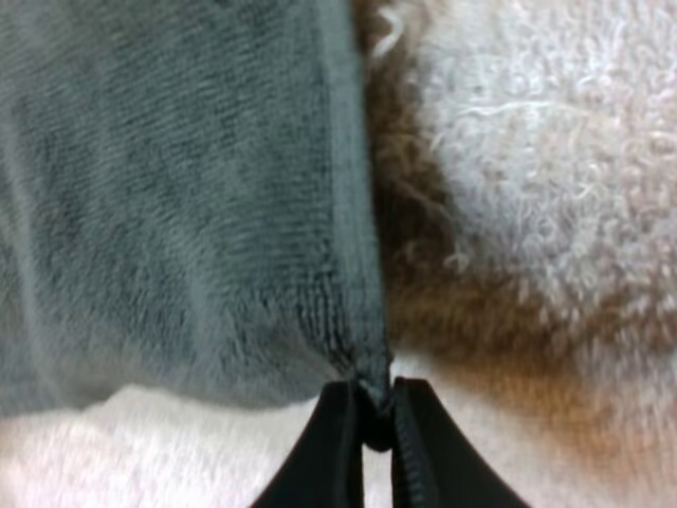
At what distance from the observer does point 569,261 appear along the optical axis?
0.124 meters

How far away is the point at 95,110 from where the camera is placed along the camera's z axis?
5.79 inches

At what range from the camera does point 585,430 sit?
135 millimetres

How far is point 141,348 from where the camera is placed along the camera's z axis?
6.24 inches

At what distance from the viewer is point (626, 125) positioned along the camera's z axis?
109mm

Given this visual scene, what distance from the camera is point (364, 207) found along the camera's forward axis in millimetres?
117

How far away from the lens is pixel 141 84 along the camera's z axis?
0.452 feet

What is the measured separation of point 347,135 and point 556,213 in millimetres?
42

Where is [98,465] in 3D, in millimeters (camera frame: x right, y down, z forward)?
(-98, 80, 258)

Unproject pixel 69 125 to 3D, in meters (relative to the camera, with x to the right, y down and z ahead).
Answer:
(-0.065, -0.033, 0.153)

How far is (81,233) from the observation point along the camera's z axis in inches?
6.32

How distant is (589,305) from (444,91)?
5.0cm

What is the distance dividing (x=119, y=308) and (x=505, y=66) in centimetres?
10.6

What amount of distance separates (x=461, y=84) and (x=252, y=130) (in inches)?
1.62

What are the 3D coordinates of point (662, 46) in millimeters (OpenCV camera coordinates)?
(50, -34, 102)

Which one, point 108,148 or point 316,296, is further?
point 108,148

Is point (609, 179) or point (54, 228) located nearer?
point (609, 179)

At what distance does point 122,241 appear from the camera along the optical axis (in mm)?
154

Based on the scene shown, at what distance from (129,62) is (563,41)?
87mm

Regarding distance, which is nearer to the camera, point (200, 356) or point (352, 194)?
point (352, 194)

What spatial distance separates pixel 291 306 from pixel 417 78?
0.166 feet
